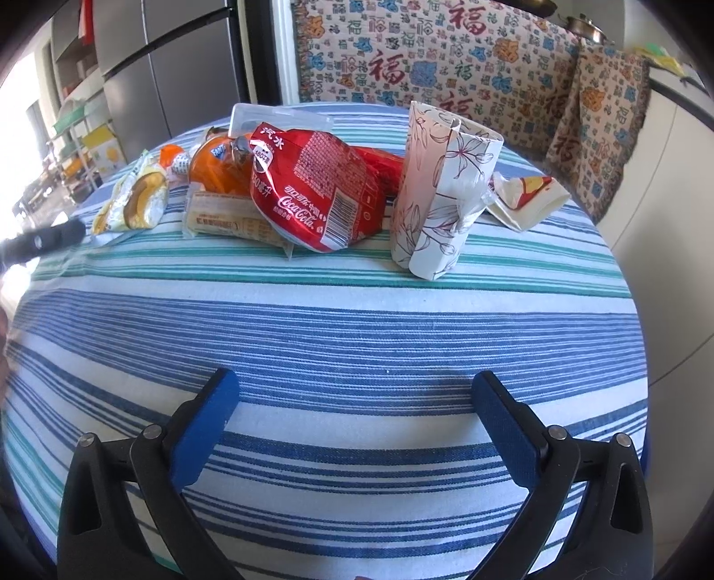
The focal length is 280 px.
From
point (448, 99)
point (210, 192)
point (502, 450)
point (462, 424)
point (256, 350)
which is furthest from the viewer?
point (448, 99)

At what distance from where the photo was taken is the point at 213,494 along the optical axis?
0.076 m

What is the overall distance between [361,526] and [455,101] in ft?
3.305

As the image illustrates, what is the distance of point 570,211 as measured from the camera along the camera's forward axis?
0.199 metres

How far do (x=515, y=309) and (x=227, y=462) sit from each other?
0.156 metres

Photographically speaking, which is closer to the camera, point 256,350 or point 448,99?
point 256,350

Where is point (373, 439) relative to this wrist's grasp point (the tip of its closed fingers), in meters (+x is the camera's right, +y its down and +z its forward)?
(0.007, 0.019, -0.035)

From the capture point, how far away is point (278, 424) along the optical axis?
9.7 centimetres

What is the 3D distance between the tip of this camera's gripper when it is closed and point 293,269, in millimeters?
64

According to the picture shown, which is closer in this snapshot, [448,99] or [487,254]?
[487,254]

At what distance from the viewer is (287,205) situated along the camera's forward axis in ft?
0.391

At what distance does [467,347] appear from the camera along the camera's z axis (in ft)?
0.388

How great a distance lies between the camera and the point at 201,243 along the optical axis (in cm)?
16.4

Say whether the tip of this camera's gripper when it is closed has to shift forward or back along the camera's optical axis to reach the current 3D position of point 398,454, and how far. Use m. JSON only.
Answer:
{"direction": "back", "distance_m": 0.039}

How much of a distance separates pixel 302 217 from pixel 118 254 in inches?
6.87

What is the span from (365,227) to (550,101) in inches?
39.38

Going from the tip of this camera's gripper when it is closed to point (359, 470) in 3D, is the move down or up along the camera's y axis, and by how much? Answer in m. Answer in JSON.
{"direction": "down", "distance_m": 0.029}

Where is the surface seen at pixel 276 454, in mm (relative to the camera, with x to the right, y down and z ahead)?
(-30, 61, 90)

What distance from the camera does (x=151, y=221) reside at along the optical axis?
173 mm

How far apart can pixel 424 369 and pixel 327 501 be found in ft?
0.221

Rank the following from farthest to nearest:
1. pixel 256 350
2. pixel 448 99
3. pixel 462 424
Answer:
pixel 448 99, pixel 256 350, pixel 462 424

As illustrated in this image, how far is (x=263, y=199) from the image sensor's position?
0.114 meters

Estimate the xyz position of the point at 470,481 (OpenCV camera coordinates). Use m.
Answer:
(0.045, 0.072, 0.081)

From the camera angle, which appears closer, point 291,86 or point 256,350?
point 256,350

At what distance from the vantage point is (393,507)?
7.7 centimetres

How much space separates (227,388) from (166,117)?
1.275m

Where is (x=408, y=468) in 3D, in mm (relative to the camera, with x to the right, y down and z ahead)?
(20, 65, 87)
